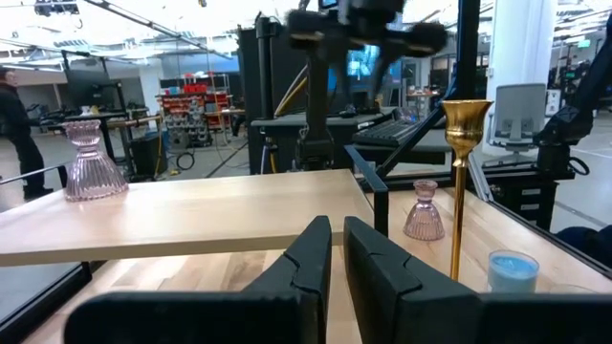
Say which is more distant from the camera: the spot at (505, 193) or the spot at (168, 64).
the spot at (168, 64)
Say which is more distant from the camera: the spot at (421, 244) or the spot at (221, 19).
the spot at (221, 19)
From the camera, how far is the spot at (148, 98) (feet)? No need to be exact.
14 ft
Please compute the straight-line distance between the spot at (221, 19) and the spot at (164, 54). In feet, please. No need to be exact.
3 ft
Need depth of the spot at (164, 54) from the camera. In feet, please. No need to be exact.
13 ft
